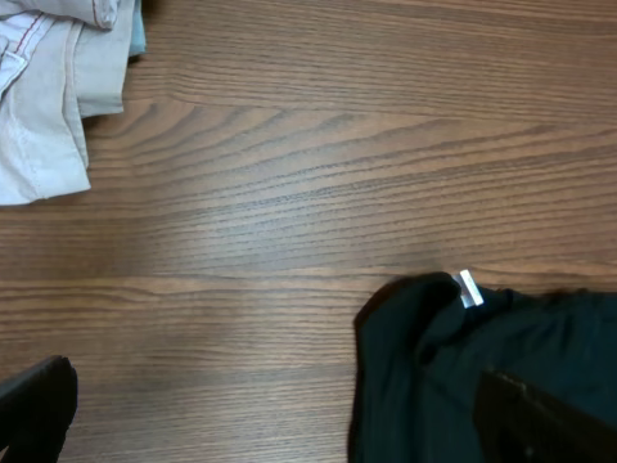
From the fingertips, the distance to the fabric at column 591, row 345 comes to 0.386m.
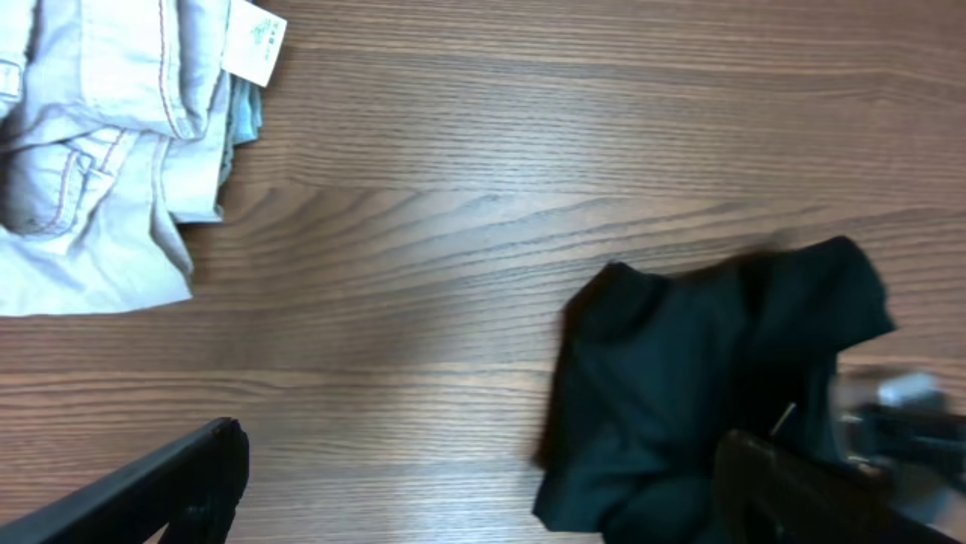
From the fingertips, the distance to the black fabric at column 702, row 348 comes to 0.293m.
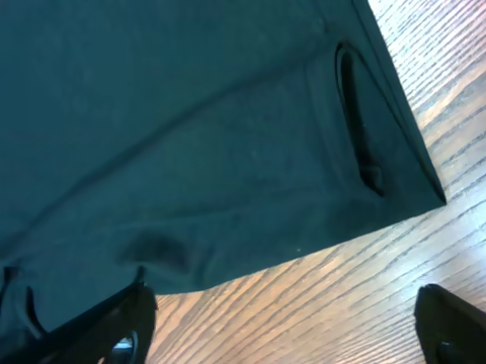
From the fingertips, the distance to the black fabric at column 193, row 146 comes to 0.176m.
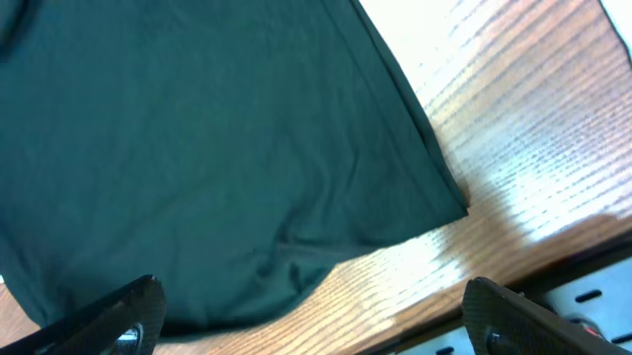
From the fingertips, the distance to the fabric at column 222, row 162 comes to 0.220m.
